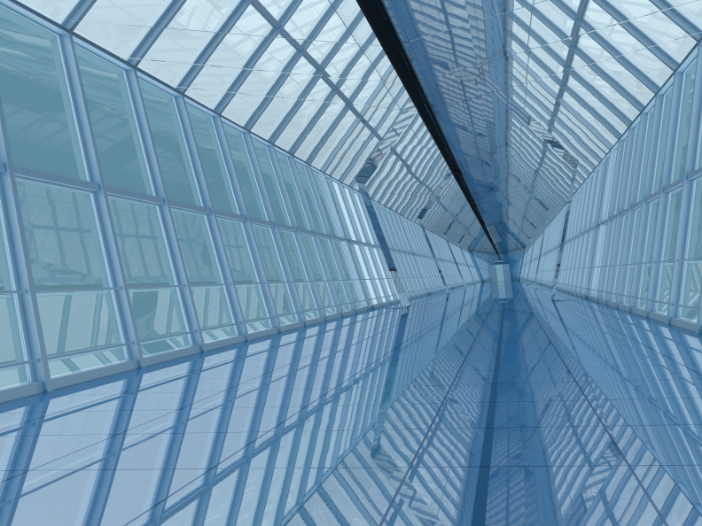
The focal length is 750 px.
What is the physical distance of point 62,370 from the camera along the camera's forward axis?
37454 mm

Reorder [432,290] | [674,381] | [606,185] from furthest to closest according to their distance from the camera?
1. [432,290]
2. [606,185]
3. [674,381]

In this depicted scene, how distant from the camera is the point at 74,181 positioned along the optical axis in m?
9.53

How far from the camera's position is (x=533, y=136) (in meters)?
17.9

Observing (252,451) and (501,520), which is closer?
(501,520)

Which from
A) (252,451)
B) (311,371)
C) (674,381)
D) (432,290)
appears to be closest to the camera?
(252,451)

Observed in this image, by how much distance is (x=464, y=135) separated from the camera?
15.6 metres

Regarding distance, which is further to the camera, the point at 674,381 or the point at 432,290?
the point at 432,290

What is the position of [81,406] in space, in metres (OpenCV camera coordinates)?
(-2.21, 1.12, 6.78)

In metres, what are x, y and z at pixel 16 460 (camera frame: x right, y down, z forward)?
(-1.88, 1.06, 4.73)

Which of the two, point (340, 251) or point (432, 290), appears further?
point (432, 290)

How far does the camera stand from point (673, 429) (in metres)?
4.64

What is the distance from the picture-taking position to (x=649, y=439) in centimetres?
440

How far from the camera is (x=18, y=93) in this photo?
42.2m

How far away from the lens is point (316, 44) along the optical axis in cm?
909

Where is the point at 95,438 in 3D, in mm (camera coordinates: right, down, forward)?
(-1620, 1055, 5295)

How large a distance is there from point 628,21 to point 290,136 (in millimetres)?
9631

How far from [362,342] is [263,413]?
6271 mm

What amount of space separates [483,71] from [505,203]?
75.7 ft

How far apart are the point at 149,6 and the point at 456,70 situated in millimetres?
4419

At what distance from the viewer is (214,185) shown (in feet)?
110

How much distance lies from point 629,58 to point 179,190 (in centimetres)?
2511

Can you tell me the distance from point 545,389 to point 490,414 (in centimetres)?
116
